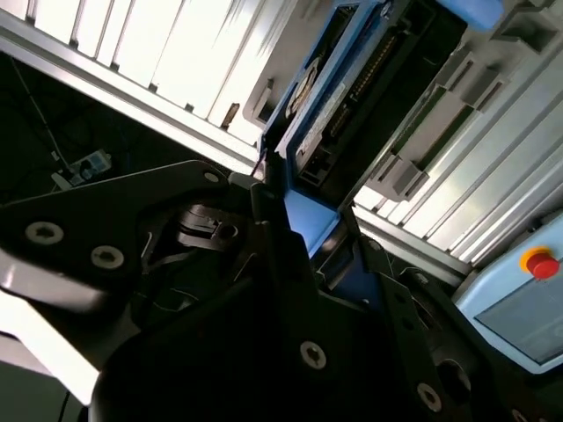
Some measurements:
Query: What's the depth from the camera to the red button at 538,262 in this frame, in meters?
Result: approximately 0.386 meters
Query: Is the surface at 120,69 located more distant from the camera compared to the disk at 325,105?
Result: yes
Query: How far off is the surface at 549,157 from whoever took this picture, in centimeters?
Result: approximately 38.0 centimeters
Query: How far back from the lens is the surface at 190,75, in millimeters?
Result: approximately 340 millimeters
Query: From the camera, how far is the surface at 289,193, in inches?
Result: approximately 4.9 inches
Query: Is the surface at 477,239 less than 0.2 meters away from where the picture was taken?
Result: no
